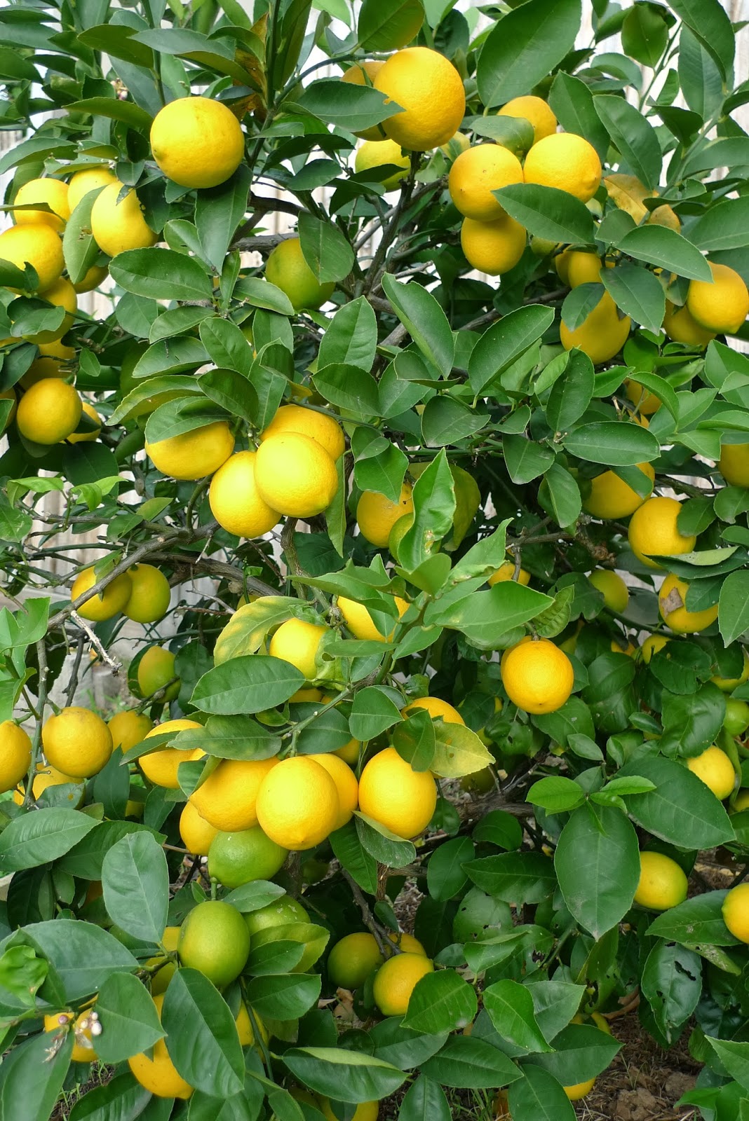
### The spot at 498,881 or the ripe lemon at 421,98: which one is farther away from the camera?
spot at 498,881

### Could you estimate how far the spot at 496,241 is from the camera in inches? Digits only.
36.0

### I need to know which of the spot at 609,691 and the spot at 501,614 is farther from the camera.
spot at 609,691

